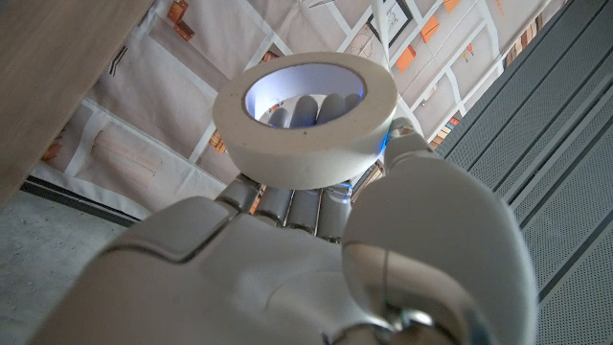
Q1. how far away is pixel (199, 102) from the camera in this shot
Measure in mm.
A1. roughly 521mm

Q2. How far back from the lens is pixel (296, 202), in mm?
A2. roughly 123mm

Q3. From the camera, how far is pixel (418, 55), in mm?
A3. roughly 647mm

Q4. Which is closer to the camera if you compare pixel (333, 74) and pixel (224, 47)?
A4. pixel (333, 74)

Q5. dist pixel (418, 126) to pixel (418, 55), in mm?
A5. roughly 209mm

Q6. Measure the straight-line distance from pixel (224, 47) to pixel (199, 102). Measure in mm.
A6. roughly 133mm

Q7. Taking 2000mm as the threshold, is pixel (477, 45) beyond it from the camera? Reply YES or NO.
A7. NO

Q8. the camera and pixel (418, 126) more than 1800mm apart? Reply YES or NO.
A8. NO

